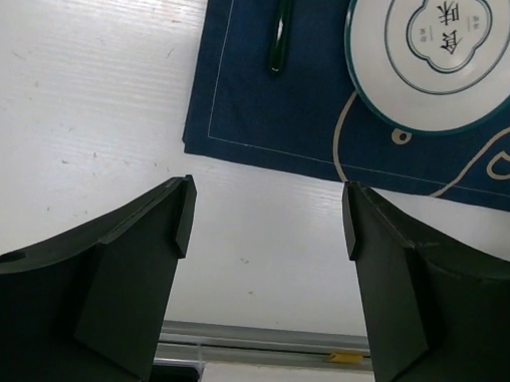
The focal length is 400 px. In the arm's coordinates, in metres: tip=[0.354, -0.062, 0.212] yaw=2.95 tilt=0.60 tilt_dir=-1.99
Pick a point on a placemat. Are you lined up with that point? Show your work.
Placemat: pixel (300, 121)
Going straight down, the gripper lands at: (241, 96)
Offset right in the picture ~ 0.052 m
Offset up in the picture ~ -0.023 m
Picture right, in the arm's axes = (cos(yaw), sin(yaw)) = (cos(2.95), sin(2.95)) = (-0.982, 0.190)
Picture up, in the arm's axes = (-sin(yaw), cos(yaw)) = (-0.190, -0.982)
Move = offset right * picture right + offset up * picture up = 0.052 * (-0.982, 0.190) + (-0.023) * (-0.190, -0.982) = (-0.047, 0.032) m
Goal = tip + move = (0.354, -0.062) + (-0.047, 0.032) = (0.307, -0.030) m
Length of the move = sqrt((-0.047)**2 + 0.032**2) = 0.057 m
Lined up (within 0.02 m)? 0.057 >= 0.02, so no
